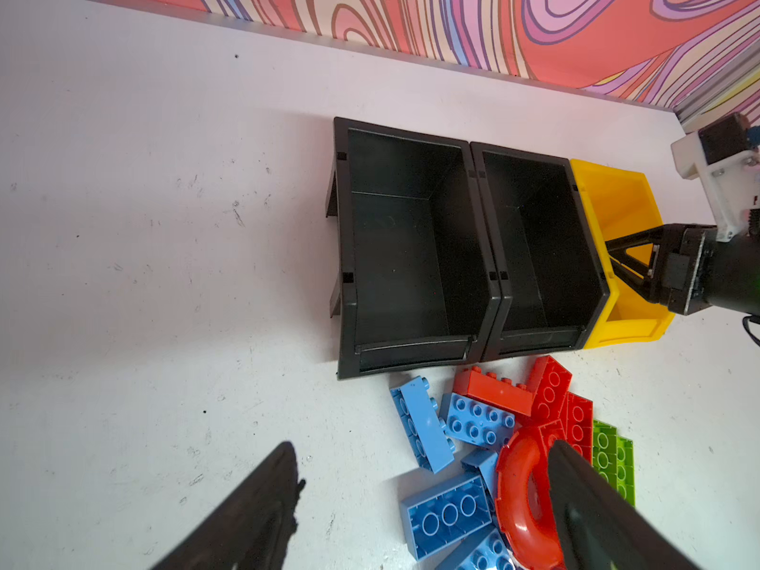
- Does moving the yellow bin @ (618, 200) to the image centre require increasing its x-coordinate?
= no
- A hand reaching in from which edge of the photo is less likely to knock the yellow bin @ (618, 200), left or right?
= left
